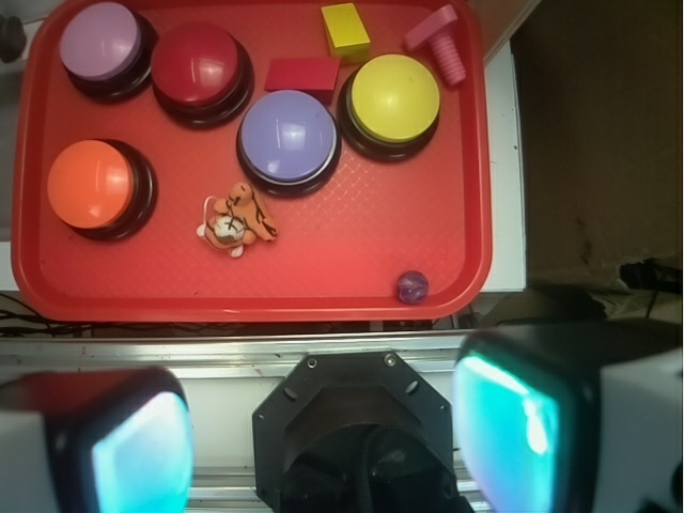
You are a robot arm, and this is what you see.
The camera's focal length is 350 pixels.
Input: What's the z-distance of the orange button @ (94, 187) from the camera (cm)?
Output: 25.8 centimeters.
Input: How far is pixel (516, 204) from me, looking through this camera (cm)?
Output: 30.0 centimeters.
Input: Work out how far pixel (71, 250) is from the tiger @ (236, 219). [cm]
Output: 15.3 centimeters.
